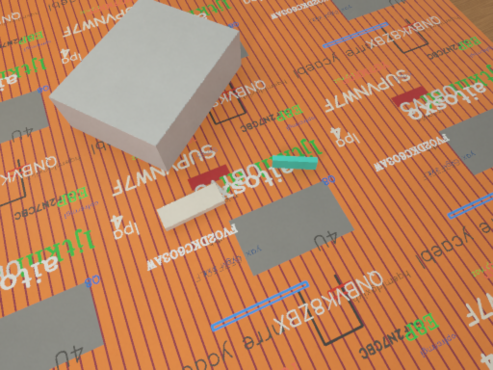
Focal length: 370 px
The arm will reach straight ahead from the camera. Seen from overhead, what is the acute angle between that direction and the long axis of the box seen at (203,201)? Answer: About 66 deg
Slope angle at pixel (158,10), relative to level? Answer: About 0 deg
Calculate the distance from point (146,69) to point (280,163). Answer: About 24.6cm
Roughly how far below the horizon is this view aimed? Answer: About 64 deg
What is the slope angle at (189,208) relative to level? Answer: About 0 deg
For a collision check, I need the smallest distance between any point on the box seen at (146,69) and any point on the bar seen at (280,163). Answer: About 13.5cm
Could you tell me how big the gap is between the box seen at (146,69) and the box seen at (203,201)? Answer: About 5.5cm
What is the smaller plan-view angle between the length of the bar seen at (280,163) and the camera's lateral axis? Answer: About 4 deg
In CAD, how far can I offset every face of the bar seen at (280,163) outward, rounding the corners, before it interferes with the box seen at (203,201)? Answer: About 8.9cm
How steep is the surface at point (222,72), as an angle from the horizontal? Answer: About 90 deg
